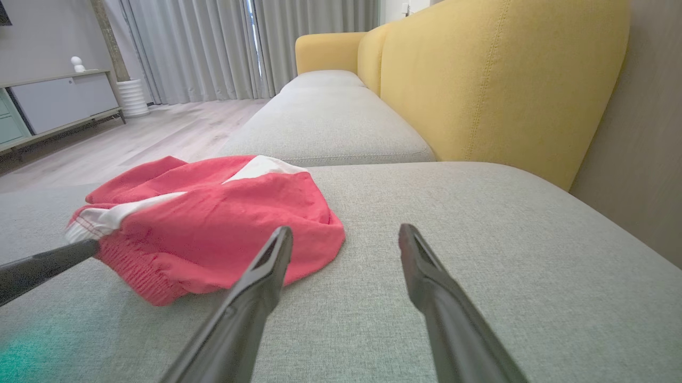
the depth at the point at (202, 85)?
(A) 3.3m
(B) 4.7m
A
Tell me the distance from the viewpoint to the point at (89, 38).
(A) 1.4m
(B) 2.5m
B
For this image, determine the depth of the point at (342, 300).
(A) 0.2m
(B) 0.1m
A
I need to know which of the point at (397, 194) and the point at (118, 164) is farther from the camera.
(A) the point at (118, 164)
(B) the point at (397, 194)
A
please estimate depth for the point at (76, 58)
(A) 1.2m
(B) 2.2m
B
Between the point at (202, 85) and the point at (118, 164), what's the distance?
(A) 1.6m
(B) 2.3m
B
For the log: distance between the point at (76, 58) and the point at (269, 88)?
(A) 1.9m
(B) 0.8m
(C) 1.2m
A
